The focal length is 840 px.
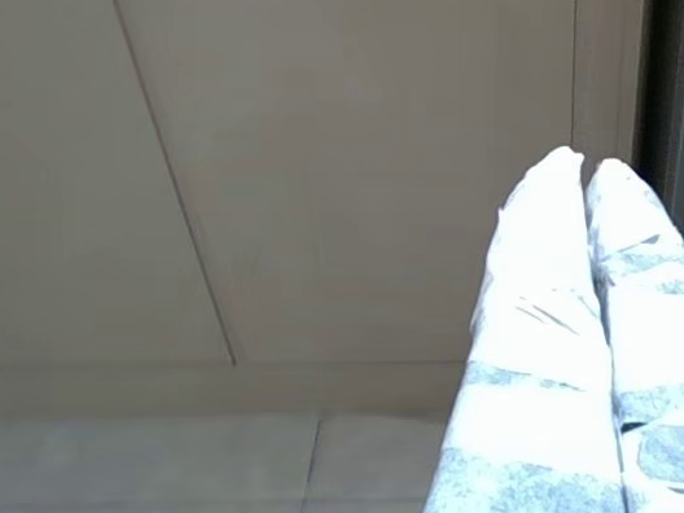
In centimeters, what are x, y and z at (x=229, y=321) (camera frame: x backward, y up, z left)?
(-117.4, -8.6, 14.0)

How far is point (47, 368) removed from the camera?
4.200 feet

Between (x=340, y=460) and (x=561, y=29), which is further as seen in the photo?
(x=340, y=460)

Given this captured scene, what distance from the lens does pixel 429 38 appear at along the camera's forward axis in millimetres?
859

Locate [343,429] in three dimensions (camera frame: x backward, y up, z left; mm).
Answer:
(-1258, -251, -9)

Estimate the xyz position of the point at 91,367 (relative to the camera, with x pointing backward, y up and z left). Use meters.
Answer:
(-1.271, -0.153, 0.337)

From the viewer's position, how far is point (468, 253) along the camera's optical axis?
1.045 meters

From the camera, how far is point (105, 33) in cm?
90.7

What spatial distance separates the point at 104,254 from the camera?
3.669 ft

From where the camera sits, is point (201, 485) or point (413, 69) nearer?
point (413, 69)

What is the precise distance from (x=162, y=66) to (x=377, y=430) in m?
0.599

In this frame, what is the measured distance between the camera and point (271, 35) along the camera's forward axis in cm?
88.2

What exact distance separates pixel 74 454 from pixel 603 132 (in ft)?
2.869

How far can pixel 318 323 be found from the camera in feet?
3.805

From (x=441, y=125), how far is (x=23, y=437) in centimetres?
80.7

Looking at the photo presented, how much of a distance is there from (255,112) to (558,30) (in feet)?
1.105

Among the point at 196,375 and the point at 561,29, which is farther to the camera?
the point at 196,375

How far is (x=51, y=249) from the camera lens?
44.16 inches

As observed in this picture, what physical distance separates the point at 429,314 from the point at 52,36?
54.2cm

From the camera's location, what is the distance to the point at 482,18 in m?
0.838

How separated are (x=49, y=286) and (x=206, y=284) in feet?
0.653
